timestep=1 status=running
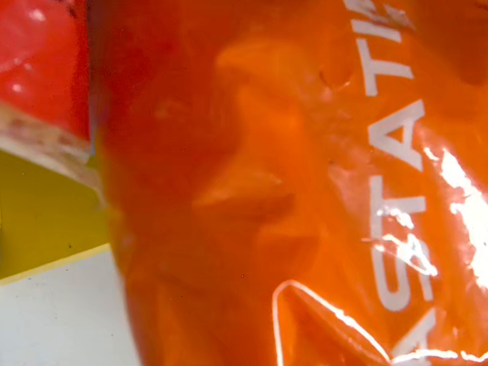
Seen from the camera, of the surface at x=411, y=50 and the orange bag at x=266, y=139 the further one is the surface at x=411, y=50.
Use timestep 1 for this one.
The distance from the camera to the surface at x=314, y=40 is 9.3 cm.
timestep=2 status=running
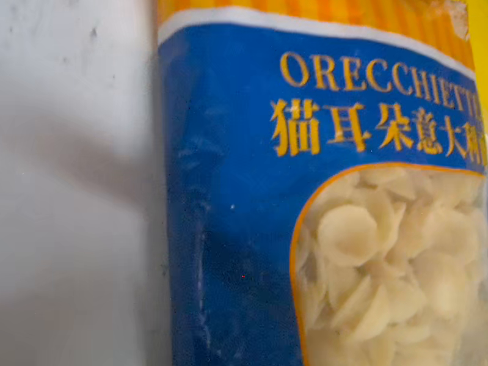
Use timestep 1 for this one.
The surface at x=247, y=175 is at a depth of 7.8 cm.
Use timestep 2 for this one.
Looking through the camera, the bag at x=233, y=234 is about 11.4 cm away.
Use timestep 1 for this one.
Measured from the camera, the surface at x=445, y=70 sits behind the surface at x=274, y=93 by 2.7 cm.
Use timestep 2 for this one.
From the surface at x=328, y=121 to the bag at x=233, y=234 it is 4.7 cm.
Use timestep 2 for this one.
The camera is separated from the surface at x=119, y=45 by 13.4 cm.
